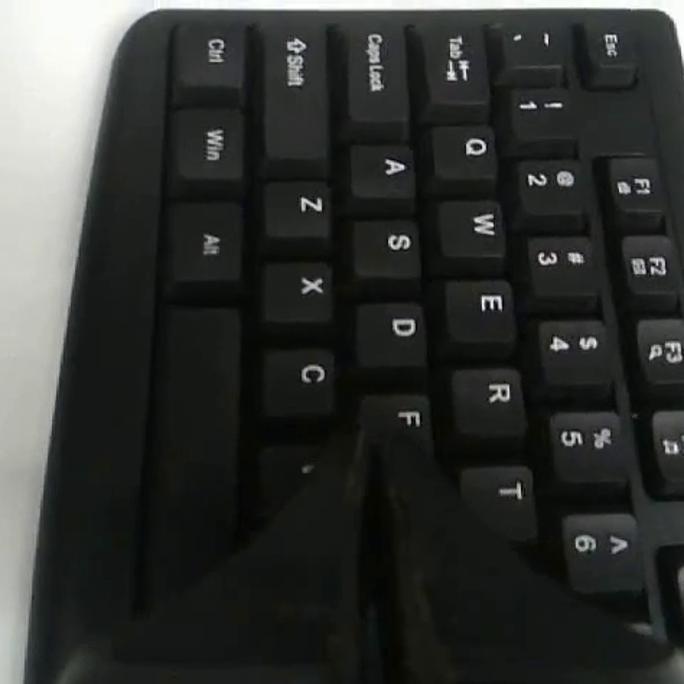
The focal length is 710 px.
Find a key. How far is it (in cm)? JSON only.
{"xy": [296, 104], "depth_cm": 16.3}
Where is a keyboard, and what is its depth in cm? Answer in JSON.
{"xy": [427, 224], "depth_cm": 15.7}
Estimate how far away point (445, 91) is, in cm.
16.6
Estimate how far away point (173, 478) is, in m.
0.137
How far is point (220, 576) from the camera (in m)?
0.071
